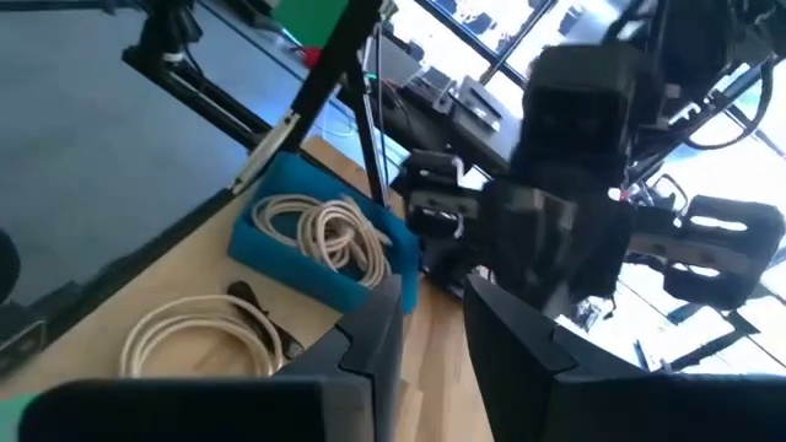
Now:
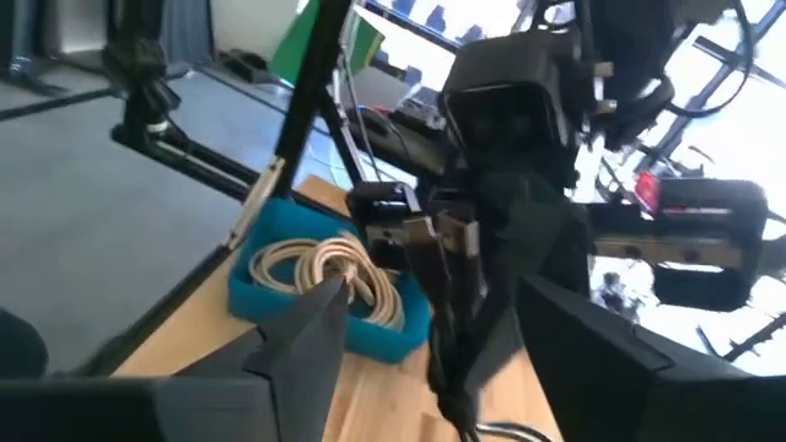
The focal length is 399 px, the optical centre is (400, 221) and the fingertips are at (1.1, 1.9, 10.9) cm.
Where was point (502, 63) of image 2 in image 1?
[589, 69]
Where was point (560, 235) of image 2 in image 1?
[609, 226]
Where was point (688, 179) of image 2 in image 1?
[715, 197]
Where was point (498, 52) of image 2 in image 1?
[584, 58]
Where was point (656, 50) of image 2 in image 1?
[704, 81]
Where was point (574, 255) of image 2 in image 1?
[618, 245]
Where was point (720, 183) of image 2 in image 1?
[743, 204]
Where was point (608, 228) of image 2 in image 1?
[644, 227]
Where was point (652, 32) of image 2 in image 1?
[704, 65]
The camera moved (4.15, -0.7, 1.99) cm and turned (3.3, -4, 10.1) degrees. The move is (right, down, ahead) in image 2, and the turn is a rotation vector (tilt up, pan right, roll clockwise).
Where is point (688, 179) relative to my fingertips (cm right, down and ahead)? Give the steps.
Match in image 1: (715, 197)
Lens distortion: small
Without the rotation = (715, 197) rotated by (-3.3, 4, -10.1) degrees = (753, 159)
Shift in x = 753 - 688 = 65 px
Pixels from centre = 753 - 400 = 353 px
Depth = (focal length × move right - pixels from centre × move ahead) / shift = (399 × 4.15 - 353 × 1.99) / 65 = (1655.85 - 702.47) / 65 = 953.38 / 65 = 14.7 cm
Right of the camera = (x - centre x) × depth / focal length = (688 - 400) × 14.7 / 399 = 10.6 cm
Down from the camera = (y - centre y) × depth / focal length = (179 - 221) × 14.7 / 399 = -1.5 cm
Offset = (right, down, depth) - fingertips = (10.6, -1.5, 14.7) - (1.1, 1.9, 10.9) = (9.5, -3.4, 3.8) cm
Is that point where the fingertips would close? no
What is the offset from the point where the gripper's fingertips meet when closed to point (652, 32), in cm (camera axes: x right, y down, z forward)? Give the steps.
Match in image 1: (704, 65)
Lens distortion: small
Without the rotation = (704, 65) rotated by (-3.3, 4, -10.1) degrees = (710, 29)
Shift in x = 710 - 652 = 58 px
Pixels from centre = 710 - 400 = 310 px
Depth = (focal length × move right - pixels from centre × move ahead) / shift = (399 × 4.15 - 310 × 1.99) / 58 = (1655.85 - 616.9) / 58 = 1038.95 / 58 = 17.9 cm
Right of the camera ≈ 11.5 cm
Down from the camera ≈ -8.6 cm
Offset = (right, down, depth) - fingertips = (11.5, -8.6, 17.9) - (1.1, 1.9, 10.9) = (10.4, -10.5, 7.0) cm
Is that point where the fingertips would close? no
